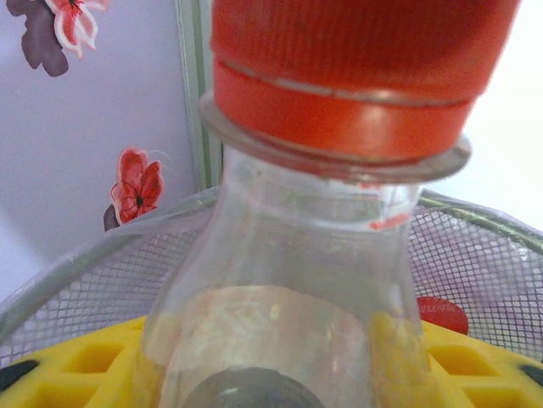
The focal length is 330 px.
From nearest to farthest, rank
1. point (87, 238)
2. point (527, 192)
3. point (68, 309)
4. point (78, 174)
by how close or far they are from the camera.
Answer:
point (68, 309) < point (78, 174) < point (87, 238) < point (527, 192)

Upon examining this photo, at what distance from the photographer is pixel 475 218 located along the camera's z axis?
155 millimetres

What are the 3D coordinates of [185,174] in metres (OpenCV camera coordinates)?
(-0.104, -0.035, 0.404)

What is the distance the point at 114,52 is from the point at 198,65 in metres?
0.10

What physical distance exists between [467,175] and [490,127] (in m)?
0.05

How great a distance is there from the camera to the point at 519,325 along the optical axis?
14.9 cm

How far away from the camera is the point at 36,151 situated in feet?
0.71

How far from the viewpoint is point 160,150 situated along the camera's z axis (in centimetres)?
34.4

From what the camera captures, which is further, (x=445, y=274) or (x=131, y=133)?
(x=131, y=133)

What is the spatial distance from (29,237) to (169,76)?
183 mm

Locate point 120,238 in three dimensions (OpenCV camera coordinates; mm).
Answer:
(-56, 13, 123)

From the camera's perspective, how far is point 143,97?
0.965 feet

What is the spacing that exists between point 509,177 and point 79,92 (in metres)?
0.38

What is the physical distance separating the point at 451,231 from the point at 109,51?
0.842 feet

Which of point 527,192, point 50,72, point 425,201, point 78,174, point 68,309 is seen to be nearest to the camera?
point 68,309

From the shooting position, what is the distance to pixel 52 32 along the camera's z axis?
202 millimetres

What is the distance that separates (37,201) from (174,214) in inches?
6.06

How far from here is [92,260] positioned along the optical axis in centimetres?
11.9

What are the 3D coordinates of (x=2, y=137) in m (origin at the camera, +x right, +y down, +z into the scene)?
(-0.158, -0.039, 0.194)

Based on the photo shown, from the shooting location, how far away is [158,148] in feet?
1.11

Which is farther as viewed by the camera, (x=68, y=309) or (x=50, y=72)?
(x=50, y=72)

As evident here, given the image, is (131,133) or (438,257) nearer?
(438,257)

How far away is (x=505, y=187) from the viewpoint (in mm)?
323
